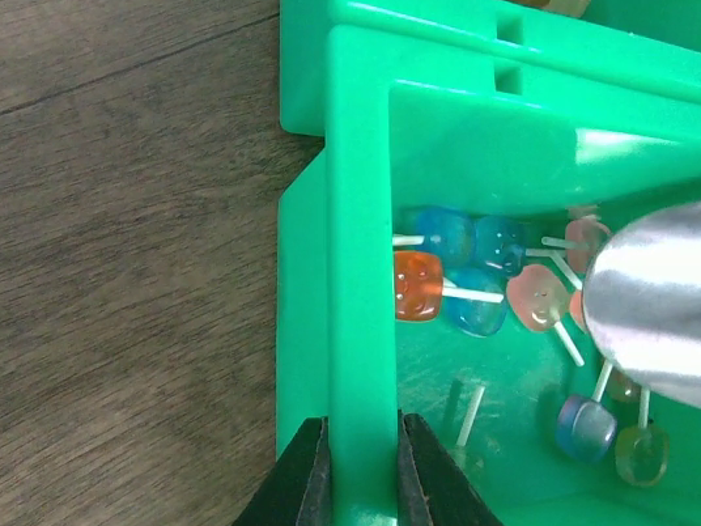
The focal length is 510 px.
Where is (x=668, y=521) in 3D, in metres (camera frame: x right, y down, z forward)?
(0.103, 0.083, 0.161)

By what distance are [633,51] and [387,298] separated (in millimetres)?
85

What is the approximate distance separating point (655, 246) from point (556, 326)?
2.00 inches

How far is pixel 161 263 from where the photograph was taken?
14.9cm

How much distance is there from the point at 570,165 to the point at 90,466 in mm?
152

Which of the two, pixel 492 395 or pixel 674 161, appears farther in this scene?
pixel 492 395

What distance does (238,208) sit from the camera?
0.158 meters

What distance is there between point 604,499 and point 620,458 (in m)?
0.016

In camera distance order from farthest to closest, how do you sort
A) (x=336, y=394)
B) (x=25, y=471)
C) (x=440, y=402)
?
(x=440, y=402) > (x=25, y=471) > (x=336, y=394)

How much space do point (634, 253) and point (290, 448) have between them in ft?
0.390

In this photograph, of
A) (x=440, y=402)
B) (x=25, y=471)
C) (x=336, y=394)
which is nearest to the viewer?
(x=336, y=394)

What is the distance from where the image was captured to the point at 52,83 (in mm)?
145

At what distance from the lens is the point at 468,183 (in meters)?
0.149

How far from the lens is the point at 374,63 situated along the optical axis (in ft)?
0.301

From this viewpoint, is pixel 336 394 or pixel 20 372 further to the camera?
pixel 20 372

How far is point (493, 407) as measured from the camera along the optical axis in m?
0.174

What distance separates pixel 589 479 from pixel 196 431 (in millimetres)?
139

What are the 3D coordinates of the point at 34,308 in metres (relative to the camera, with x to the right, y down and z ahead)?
(-0.084, 0.012, 0.137)

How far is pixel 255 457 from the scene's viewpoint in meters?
0.151

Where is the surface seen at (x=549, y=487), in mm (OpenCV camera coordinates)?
(70, 79, 178)

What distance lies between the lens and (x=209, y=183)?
6.15 inches

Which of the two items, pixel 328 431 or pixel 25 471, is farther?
pixel 25 471

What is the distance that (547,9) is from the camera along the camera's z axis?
20.7 centimetres
